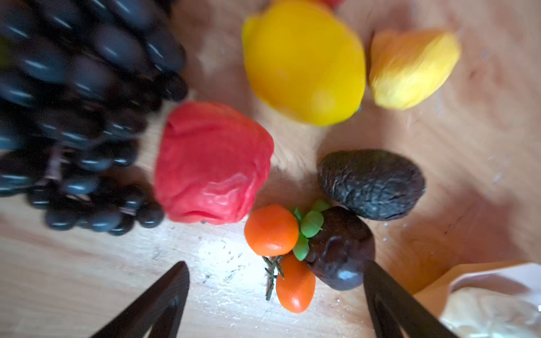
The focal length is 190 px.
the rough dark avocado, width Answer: 5.1 centimeters
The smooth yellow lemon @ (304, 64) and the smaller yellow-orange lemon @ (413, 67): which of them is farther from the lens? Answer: the smaller yellow-orange lemon
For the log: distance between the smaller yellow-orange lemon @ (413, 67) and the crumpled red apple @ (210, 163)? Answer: 14.2 centimeters
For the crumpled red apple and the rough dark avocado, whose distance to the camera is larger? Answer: the rough dark avocado
